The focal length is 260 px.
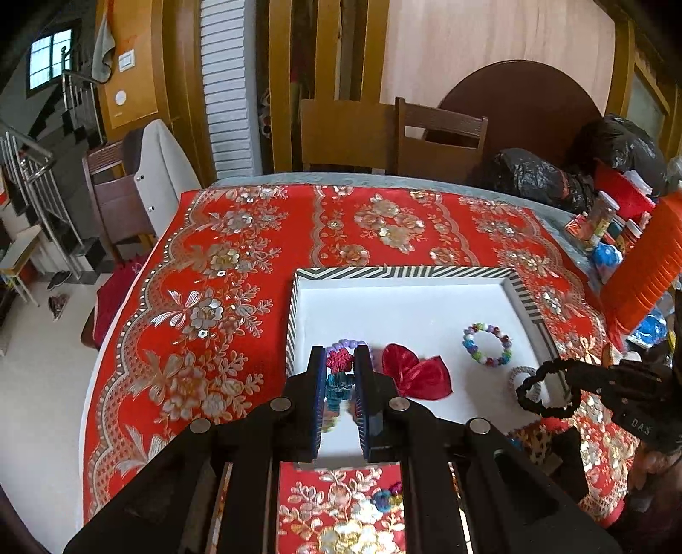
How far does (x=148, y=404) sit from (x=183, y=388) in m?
0.053

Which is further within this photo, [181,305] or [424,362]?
[181,305]

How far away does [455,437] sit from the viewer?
2.51 inches

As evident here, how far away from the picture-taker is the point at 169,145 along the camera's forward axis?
2.043 feet

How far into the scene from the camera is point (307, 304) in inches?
12.73

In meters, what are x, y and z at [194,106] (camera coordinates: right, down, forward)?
(-0.591, -0.720, 0.741)

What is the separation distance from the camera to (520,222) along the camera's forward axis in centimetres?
52.2

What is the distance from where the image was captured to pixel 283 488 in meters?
0.184

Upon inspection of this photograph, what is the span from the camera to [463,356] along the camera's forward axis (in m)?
0.284

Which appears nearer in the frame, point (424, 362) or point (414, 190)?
point (424, 362)

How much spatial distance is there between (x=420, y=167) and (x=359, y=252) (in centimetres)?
68.1

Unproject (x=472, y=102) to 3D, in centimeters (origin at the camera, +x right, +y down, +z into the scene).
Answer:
(55.6, -78.5, 80.6)

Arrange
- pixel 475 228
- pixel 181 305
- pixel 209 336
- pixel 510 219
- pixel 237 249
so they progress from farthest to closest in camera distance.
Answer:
pixel 510 219 → pixel 475 228 → pixel 237 249 → pixel 181 305 → pixel 209 336

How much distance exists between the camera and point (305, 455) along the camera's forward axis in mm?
66

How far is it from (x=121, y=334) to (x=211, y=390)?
17.9 centimetres

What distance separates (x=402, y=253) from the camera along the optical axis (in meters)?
0.406

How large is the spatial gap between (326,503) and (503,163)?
1.020 metres

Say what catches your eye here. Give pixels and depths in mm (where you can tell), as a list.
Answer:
- multicolour bead bracelet [487,343]
- red bow [416,375]: 244 mm
- colourful flower bracelet [339,375]
- orange container [648,264]
- black scrunchie [548,390]: 245 mm
